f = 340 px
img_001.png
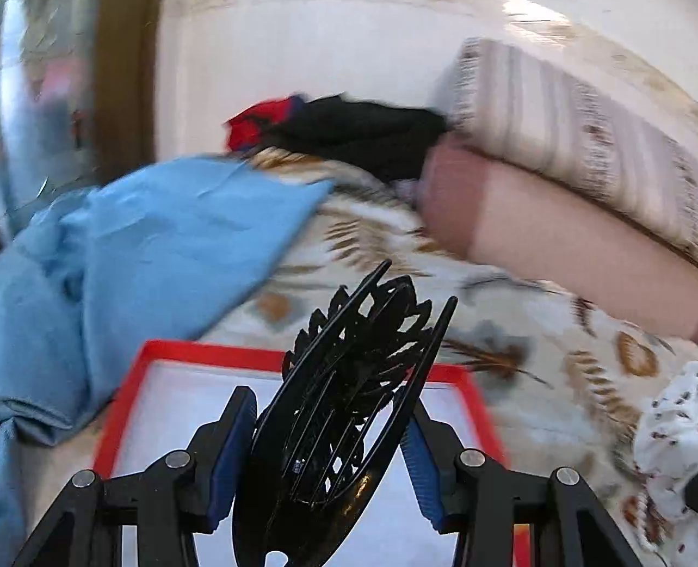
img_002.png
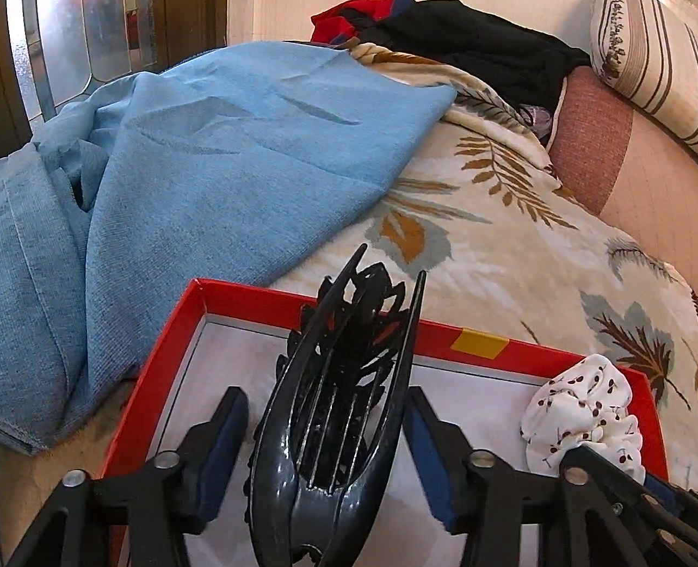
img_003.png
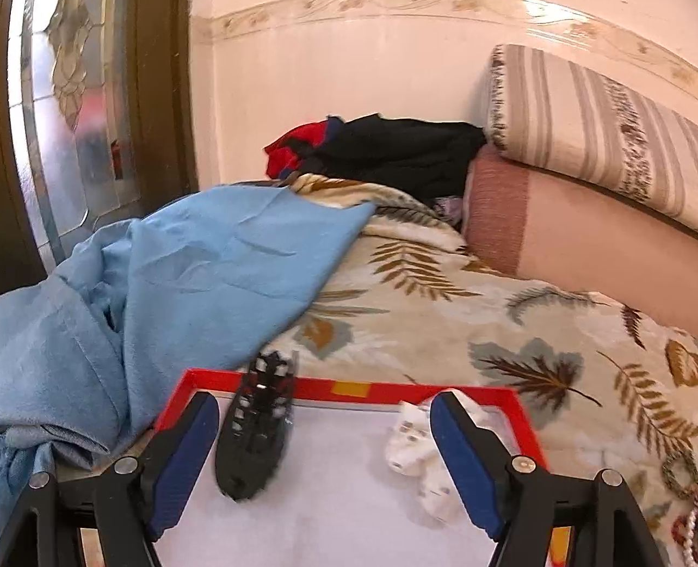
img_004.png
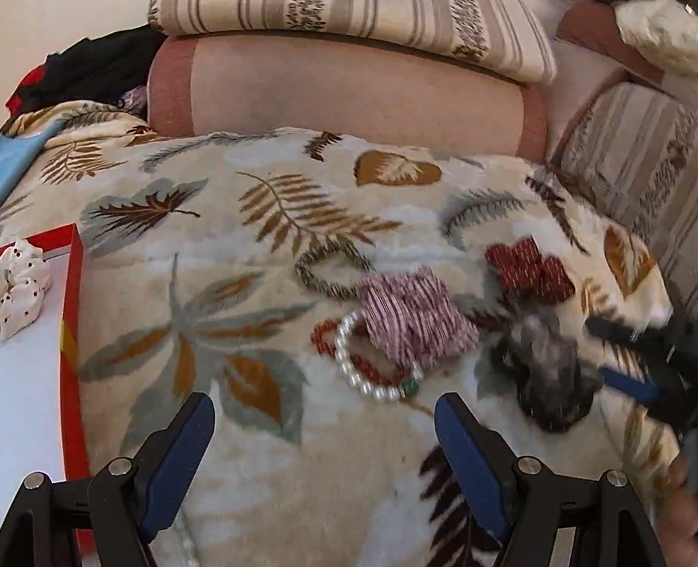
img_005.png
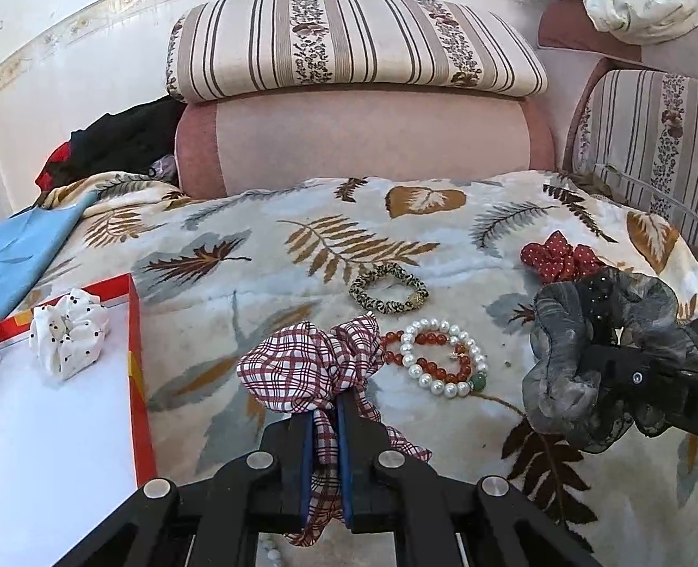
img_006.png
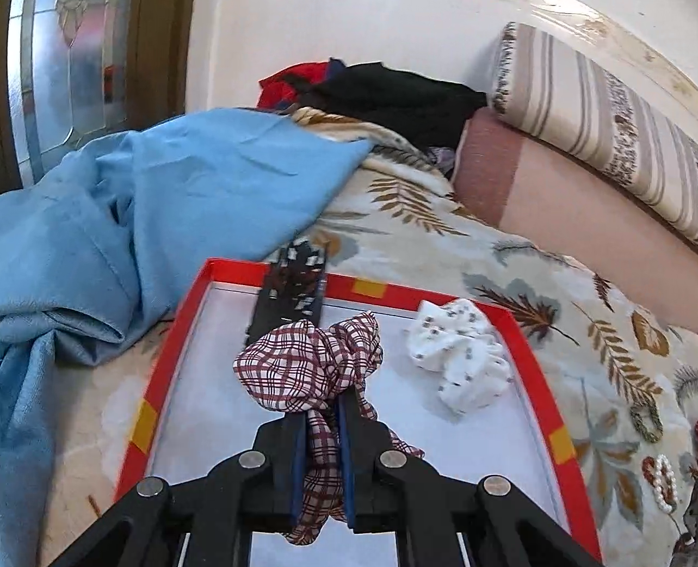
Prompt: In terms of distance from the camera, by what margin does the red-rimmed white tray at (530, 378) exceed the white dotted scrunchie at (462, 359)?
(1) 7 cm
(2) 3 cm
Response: 2

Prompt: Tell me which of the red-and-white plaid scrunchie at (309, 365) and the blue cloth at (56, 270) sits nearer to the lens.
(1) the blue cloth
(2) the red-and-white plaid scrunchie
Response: 2

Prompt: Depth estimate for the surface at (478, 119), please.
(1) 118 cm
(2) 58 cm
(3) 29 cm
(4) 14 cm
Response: 2

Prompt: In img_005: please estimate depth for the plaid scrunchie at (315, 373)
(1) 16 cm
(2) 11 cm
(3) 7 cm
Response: 2

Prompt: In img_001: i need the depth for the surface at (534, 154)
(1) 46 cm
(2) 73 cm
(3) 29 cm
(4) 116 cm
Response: 1

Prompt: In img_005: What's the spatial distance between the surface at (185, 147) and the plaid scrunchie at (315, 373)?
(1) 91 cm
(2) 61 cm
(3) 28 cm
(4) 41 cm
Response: 2

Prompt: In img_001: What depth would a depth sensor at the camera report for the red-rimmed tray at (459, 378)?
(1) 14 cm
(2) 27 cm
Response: 2

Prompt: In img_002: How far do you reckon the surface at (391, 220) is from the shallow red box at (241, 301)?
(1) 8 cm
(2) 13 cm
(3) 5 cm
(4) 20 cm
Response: 2

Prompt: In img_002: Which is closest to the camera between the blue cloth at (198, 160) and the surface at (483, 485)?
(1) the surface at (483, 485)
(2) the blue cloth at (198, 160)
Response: 1

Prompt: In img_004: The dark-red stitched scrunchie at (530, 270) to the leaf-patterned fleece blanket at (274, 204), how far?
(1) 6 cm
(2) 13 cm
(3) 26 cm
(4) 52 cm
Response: 3

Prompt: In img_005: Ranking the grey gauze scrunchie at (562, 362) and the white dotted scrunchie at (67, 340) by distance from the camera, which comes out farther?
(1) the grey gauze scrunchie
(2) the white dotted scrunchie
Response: 2

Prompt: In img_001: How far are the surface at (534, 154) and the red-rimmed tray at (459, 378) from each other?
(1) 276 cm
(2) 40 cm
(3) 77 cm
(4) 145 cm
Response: 2

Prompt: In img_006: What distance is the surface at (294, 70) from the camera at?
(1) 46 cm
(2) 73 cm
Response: 2

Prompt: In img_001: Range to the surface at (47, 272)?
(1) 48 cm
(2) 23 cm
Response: 2

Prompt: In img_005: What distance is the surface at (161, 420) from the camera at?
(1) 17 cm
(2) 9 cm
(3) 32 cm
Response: 1

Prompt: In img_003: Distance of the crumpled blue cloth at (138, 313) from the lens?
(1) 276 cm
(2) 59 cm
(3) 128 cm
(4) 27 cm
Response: 4

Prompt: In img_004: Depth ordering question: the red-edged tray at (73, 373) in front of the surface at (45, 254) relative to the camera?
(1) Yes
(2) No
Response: 1

